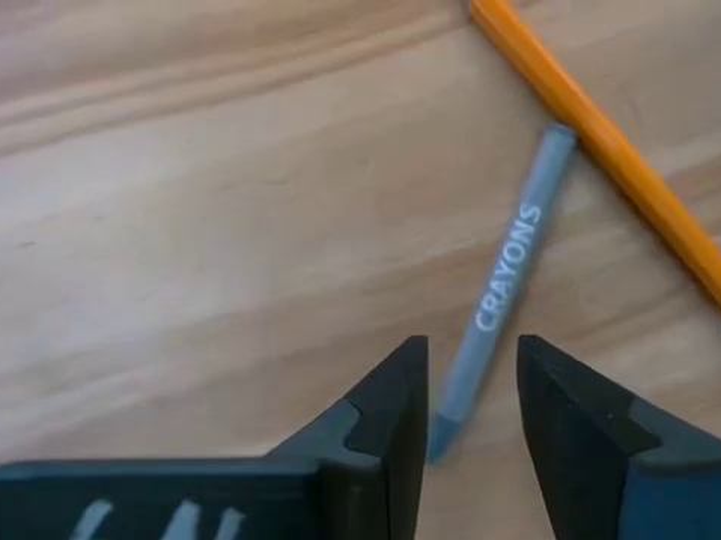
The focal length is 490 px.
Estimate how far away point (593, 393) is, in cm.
7.6
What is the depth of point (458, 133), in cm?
12.0
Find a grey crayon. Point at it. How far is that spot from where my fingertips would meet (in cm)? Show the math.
Where the fingertips would meet: at (481, 356), depth ~ 10.9 cm
Grey crayon: at (541, 188), depth ~ 11.8 cm
Forward = object depth - fingertip depth = 11.8 - 10.9 = 0.9 cm
Right of the fingertips ~ 1.5 cm
Down from the fingertips ~ -3.9 cm
Distance = sqrt(forward**2 + right**2 + down**2) = sqrt(0.9**2 + 1.5**2 + (-3.9)**2) = 4.3 cm
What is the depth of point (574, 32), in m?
0.118
